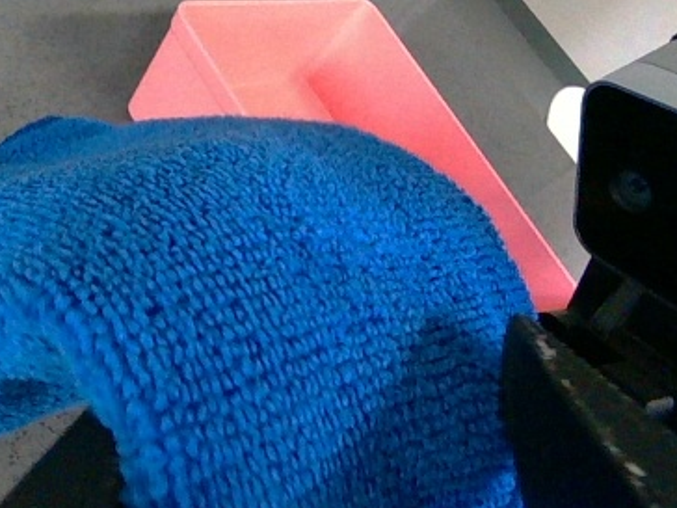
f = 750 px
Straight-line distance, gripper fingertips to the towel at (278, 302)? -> approx. 0.7 inches
